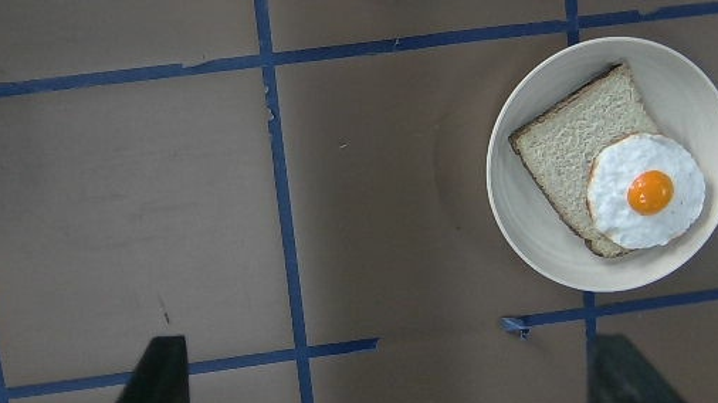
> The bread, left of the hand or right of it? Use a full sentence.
To bring the tool in line with the bread, nudge it right.
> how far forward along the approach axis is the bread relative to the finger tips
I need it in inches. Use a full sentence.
Counting only the direction the gripper points, the bread is ahead of the jaw tips by 13.8 inches.
